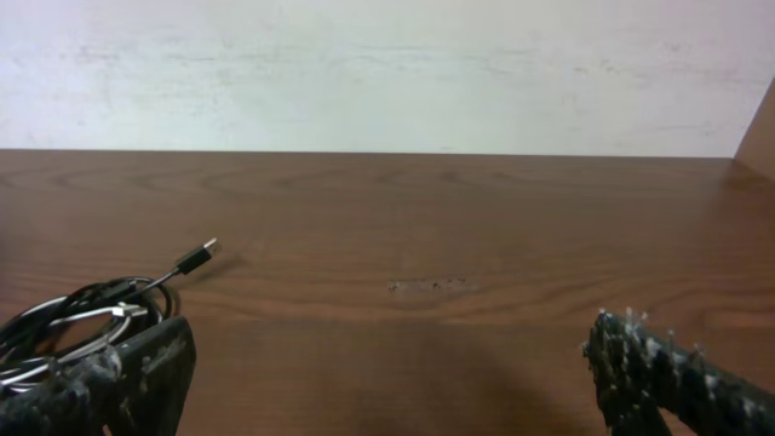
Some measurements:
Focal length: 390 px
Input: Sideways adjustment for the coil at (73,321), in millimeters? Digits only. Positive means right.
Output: -247
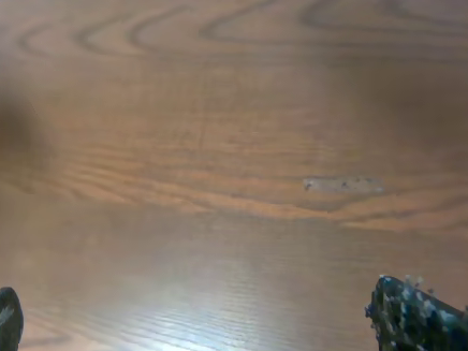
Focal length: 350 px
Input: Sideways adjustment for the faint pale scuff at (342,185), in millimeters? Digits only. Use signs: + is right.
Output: 173
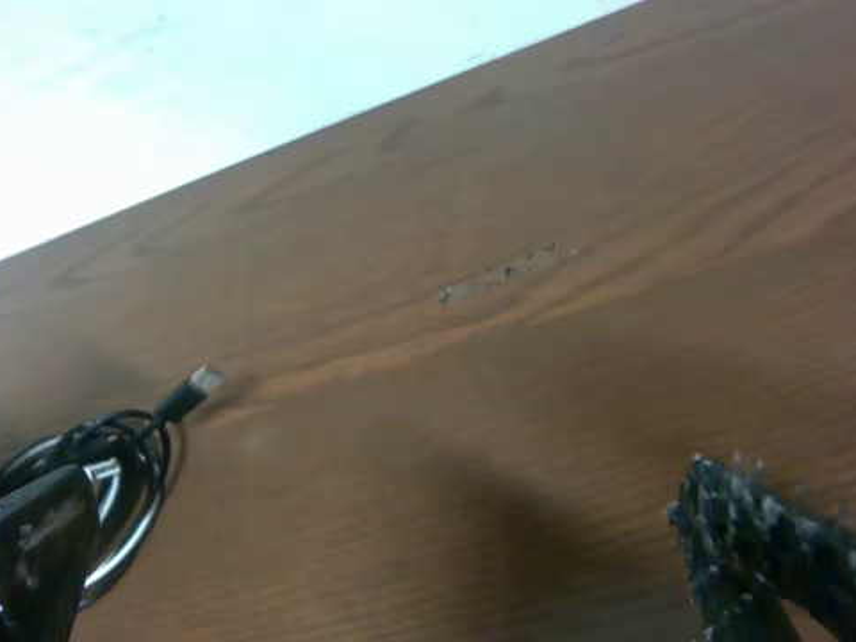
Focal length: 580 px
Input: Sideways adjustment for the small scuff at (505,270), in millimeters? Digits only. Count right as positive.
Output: 70
